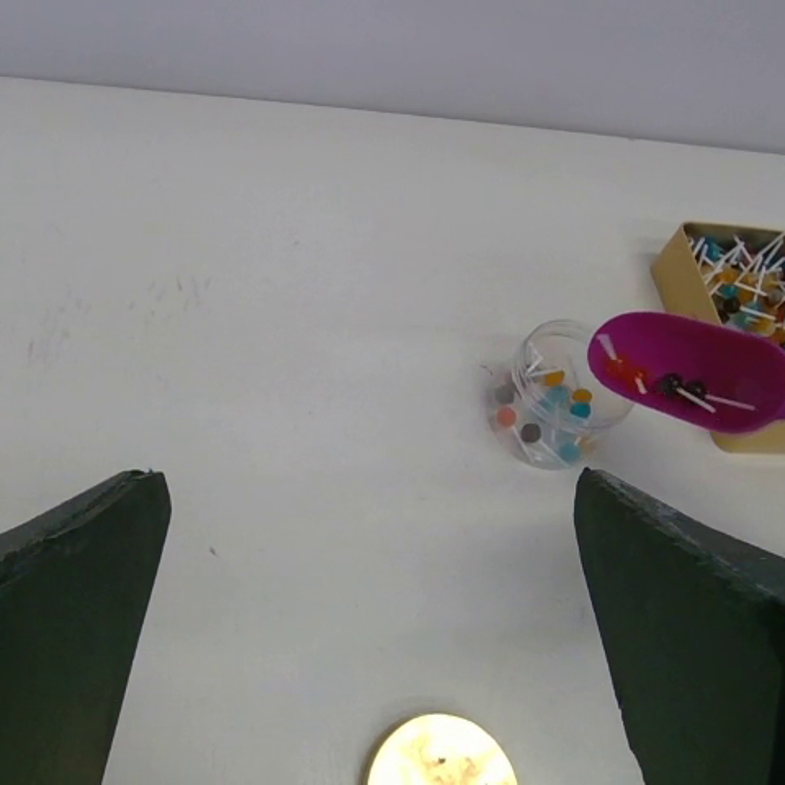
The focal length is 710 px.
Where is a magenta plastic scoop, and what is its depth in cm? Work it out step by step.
Position in the image: (753, 391)
Edge pixels: (698, 426), (726, 327)
Size in the image = √((726 − 698)² + (426 − 327)²) = 103 px
Physical size ≈ 5.9 cm
Depth = focal length × physical size / size in the image = 710 × 5.9 / 103 = 40.7 cm
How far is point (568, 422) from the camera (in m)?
0.456
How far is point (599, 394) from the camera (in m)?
0.479
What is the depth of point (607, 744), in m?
0.396
